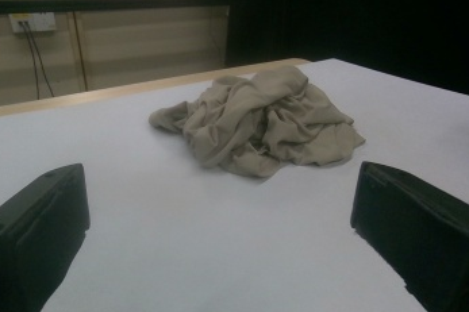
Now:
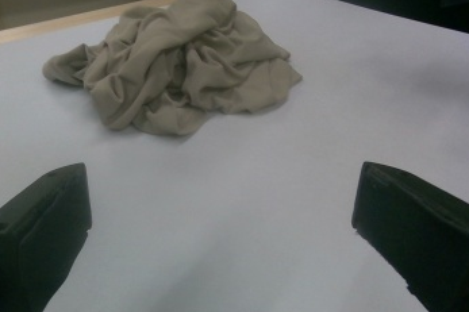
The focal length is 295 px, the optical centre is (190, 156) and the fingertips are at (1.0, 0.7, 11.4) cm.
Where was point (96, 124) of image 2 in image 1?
[191, 162]
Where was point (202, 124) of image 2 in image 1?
[276, 171]
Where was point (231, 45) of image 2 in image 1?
[304, 109]
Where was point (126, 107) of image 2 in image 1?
[218, 150]
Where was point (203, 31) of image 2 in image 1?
[281, 97]
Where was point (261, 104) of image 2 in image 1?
[328, 159]
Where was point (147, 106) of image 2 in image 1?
[233, 151]
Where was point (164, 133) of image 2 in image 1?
[246, 173]
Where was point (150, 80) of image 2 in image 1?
[239, 131]
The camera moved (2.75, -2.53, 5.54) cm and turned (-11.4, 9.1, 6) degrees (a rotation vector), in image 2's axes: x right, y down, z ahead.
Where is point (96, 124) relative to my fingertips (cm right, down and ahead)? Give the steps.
Same point in image 1: (191, 162)
Lens distortion: small
Without the rotation = (191, 162) rotated by (11.4, -9.1, -6) degrees = (141, 105)
Disparity in x = 141 - 96 = 45 px
Pixels from centre = 141 - 190 = -49 px
Depth = (focal length * move right - pixels from centre * move ahead) / disparity = (295 * 2.75 - (-49) * 5.54) / 45 = (811.25 - (-271.46)) / 45 = 1082.71 / 45 = 24.1 cm
Right of the camera = (x - centre x) * depth / focal length = (96 - 190) * 24.1 / 295 = -7.7 cm
Down from the camera = (y - centre y) * depth / focal length = (124 - 156) * 24.1 / 295 = -2.6 cm
From the fingertips = (right, down, depth) - fingertips = (-7.7, -2.6, 24.1) - (1.0, 0.7, 11.4) = (-8.7, -3.3, 12.7) cm
Between the fingers? no
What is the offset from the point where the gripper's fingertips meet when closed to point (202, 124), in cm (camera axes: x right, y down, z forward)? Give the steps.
Same point in image 1: (276, 171)
Lens distortion: small
Without the rotation = (276, 171) rotated by (11.4, -9.1, -6) degrees = (226, 106)
Disparity in x = 226 - 202 = 24 px
Pixels from centre = 226 - 190 = 36 px
Depth = (focal length * move right - pixels from centre * move ahead) / disparity = (295 * 2.75 - 36 * 5.54) / 24 = (811.25 - 199.44) / 24 = 611.81 / 24 = 25.5 cm
Right of the camera = (x - centre x) * depth / focal length = (202 - 190) * 25.5 / 295 = 1.0 cm
Down from the camera = (y - centre y) * depth / focal length = (124 - 156) * 25.5 / 295 = -2.8 cm
From the fingertips = (right, down, depth) - fingertips = (1.0, -2.8, 25.5) - (1.0, 0.7, 11.4) = (0.0, -3.5, 14.1) cm
Between the fingers? no
